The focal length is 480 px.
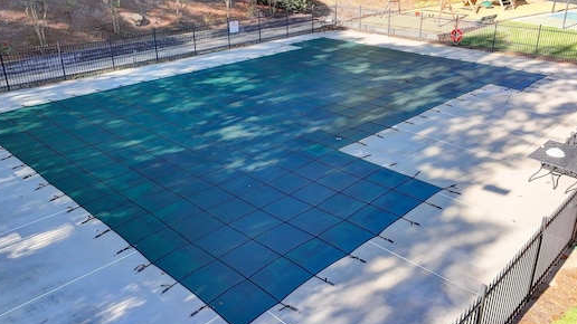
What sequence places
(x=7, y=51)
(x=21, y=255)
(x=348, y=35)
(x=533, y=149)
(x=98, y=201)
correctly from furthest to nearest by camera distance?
1. (x=348, y=35)
2. (x=7, y=51)
3. (x=533, y=149)
4. (x=98, y=201)
5. (x=21, y=255)

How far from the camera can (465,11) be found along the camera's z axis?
1373 inches

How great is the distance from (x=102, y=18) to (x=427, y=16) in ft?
68.3

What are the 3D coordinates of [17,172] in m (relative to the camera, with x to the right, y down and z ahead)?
(-6.99, 0.27, 12.67)

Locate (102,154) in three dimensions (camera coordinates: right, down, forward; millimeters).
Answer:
(-5167, -204, 13552)

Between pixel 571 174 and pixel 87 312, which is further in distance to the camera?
pixel 571 174

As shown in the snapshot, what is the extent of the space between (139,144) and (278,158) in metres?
4.23

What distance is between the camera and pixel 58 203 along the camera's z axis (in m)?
11.1

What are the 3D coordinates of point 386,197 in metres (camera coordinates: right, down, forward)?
(2.25, 0.81, 10.96)

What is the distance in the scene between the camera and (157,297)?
8.17 metres

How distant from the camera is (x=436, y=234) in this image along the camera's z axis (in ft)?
31.6

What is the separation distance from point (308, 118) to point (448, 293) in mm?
8709

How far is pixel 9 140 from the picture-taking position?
14.6 m

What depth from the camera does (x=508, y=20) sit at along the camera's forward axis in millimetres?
30851

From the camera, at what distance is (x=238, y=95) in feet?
59.2

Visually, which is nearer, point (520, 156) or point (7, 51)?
point (520, 156)

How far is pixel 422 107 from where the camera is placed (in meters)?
16.3

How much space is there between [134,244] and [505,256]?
7157mm

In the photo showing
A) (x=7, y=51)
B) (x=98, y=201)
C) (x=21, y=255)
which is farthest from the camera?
(x=7, y=51)

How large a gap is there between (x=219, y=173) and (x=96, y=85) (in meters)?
10.1

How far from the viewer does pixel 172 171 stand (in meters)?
12.5

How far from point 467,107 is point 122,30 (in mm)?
20374

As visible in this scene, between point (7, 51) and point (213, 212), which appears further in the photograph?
point (7, 51)
